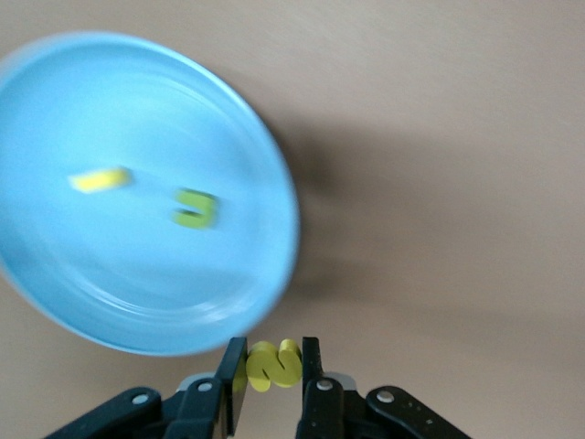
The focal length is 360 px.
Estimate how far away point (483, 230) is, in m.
0.221
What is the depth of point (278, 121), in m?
0.207
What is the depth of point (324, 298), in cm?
24.6
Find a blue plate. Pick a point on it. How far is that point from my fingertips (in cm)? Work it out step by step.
Where the fingertips would meet: at (273, 357), depth ≈ 16.4 cm
Blue plate: at (55, 302), depth ≈ 23.8 cm
Ahead = object depth - fingertip depth = 23.8 - 16.4 = 7.4 cm
Right of the fingertips ≈ -15.2 cm
Down from the fingertips ≈ -0.9 cm
Distance = √(ahead² + right² + down²) = √(7.4² + (-15.2)² + (-0.9)²) = 16.9 cm
